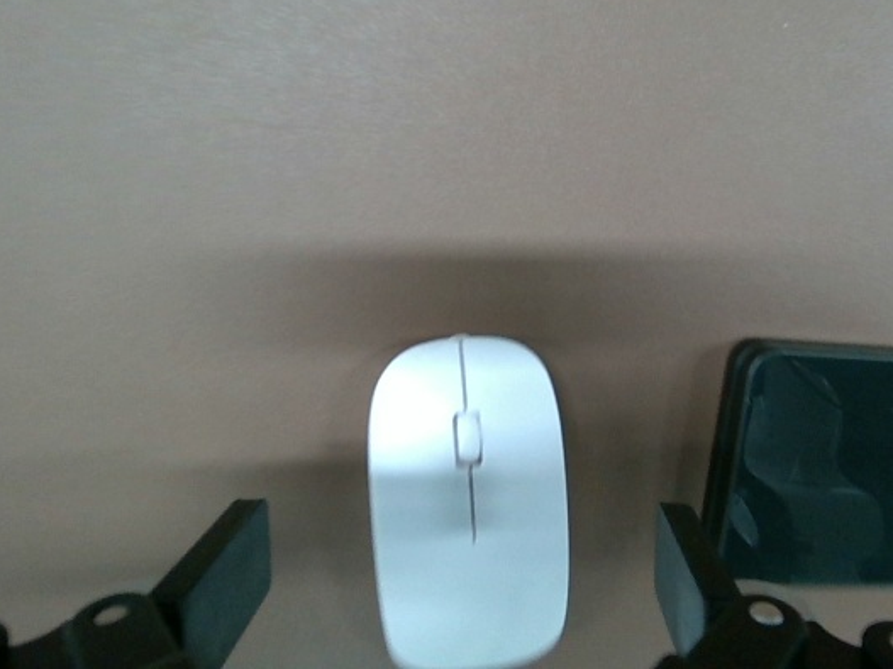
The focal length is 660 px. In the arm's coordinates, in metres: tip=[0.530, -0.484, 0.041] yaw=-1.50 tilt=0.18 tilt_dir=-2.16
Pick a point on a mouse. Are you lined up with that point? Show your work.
Mouse: pixel (466, 497)
Going straight down, the gripper lands at: (458, 476)
Error right in the image ≈ 0.002 m
Error up in the image ≈ -0.006 m
Image right, in the arm's axes = (cos(yaw), sin(yaw)) = (cos(-1.50), sin(-1.50)) = (0.071, -0.997)
Image up, in the arm's axes = (-sin(yaw), cos(yaw)) = (0.997, 0.071)
Move = error right × image right + error up × image up = 0.002 × (0.071, -0.997) + (-0.006) × (0.997, 0.071) = (-0.006, -0.002) m
Target = tip + move = (0.530, -0.484) + (-0.006, -0.002) = (0.524, -0.486) m
Length of the move = √((-0.006)² + (-0.002)²) = 0.006 m
Lined up (within 0.02 m)? 0.006 < 0.02, so yes
